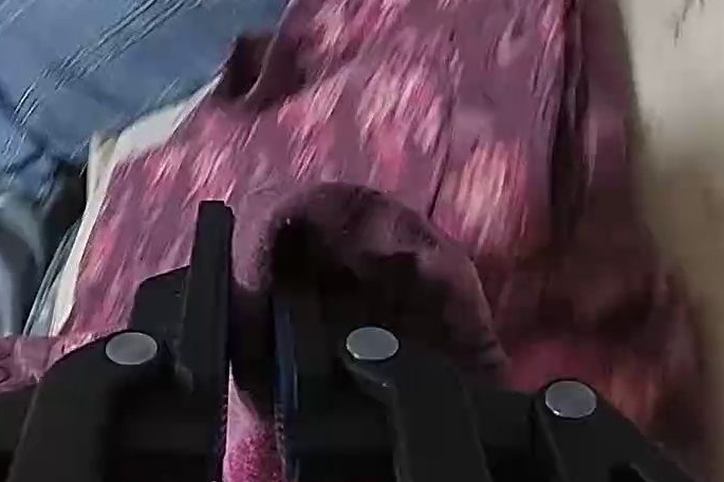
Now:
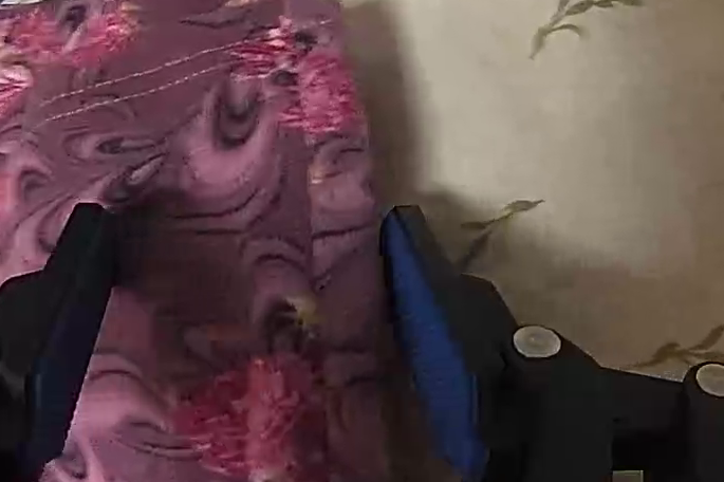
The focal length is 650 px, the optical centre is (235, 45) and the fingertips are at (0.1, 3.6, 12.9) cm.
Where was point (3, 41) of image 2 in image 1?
out of view
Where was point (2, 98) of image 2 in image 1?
[393, 14]
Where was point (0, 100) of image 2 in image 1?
[391, 15]
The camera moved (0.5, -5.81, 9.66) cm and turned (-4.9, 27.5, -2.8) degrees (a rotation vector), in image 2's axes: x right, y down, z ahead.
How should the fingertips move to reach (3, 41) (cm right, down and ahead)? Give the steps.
In image 1: out of view, so can't triangulate
Depth by eye ≈ 20.0 cm
Right of the camera ≈ -7.5 cm
Down from the camera ≈ -0.1 cm
From the fingertips = (right, down, depth) − fingertips = (-7.5, -0.1, 20.0) − (0.1, 3.6, 12.9) = (-7.6, -3.7, 7.1) cm
Is that point where the fingertips would close? no
